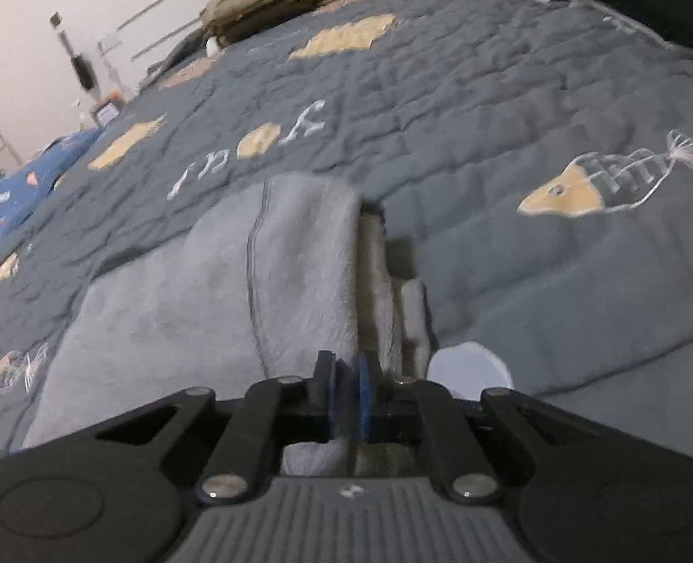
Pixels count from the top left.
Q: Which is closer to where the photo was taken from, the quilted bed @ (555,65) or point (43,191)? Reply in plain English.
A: Between the quilted bed @ (555,65) and point (43,191), the lens is nearest to the quilted bed @ (555,65).
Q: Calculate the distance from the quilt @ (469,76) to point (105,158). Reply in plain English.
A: The segment joining the quilt @ (469,76) and point (105,158) has a length of 83.7 centimetres.
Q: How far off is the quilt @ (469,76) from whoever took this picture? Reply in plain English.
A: The camera is separated from the quilt @ (469,76) by 38.2 centimetres.
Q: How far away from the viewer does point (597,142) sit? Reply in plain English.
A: Looking through the camera, point (597,142) is about 24.4 centimetres away.
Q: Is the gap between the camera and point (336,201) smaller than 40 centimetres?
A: Yes
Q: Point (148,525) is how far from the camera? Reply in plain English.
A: The estimated depth of point (148,525) from the camera is 4.9 centimetres.
